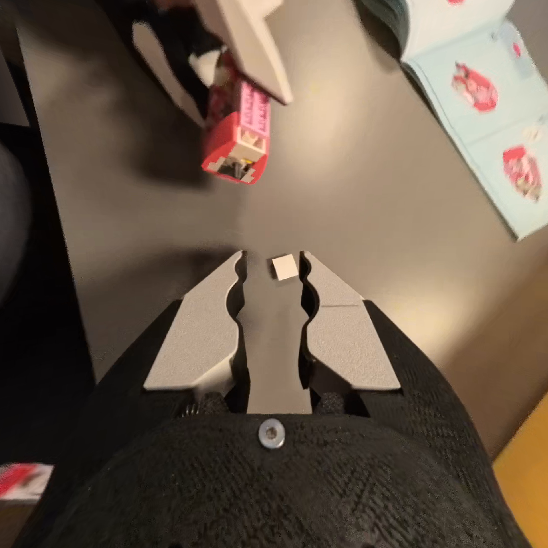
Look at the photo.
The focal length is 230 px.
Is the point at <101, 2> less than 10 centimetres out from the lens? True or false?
false
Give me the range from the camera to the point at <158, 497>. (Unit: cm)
approximately 4.2 centimetres
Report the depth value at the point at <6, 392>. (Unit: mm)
approximately 223 millimetres
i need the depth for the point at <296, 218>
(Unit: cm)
approximately 18.9 centimetres
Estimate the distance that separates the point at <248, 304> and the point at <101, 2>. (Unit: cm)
approximately 21.4 centimetres
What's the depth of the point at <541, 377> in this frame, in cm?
approximately 18.7 centimetres
